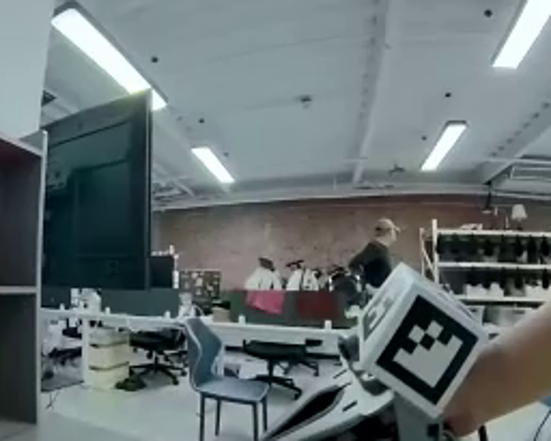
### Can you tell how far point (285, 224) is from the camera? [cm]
522.5 cm

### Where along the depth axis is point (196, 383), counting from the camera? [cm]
177.5 cm

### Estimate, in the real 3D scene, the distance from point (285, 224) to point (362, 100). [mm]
2184 mm

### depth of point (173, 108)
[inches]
135.7 in

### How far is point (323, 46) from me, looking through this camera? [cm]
283.7 cm

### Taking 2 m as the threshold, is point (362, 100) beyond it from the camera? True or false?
True

